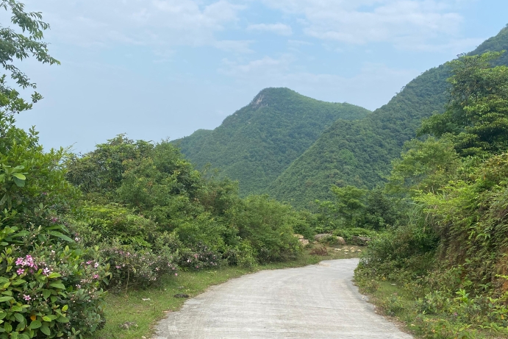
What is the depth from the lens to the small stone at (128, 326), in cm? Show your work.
Edge pixels: (119, 326), (138, 325)
Physical size across the line of sight ≈ 28.8 cm
Apparent size = √((138 − 119)² + (326 − 325)²) = 19 px
Focal length ≈ 360 px
Depth = focal length × physical size / apparent size = 360 × 28.8 / 19 = 545.7 cm
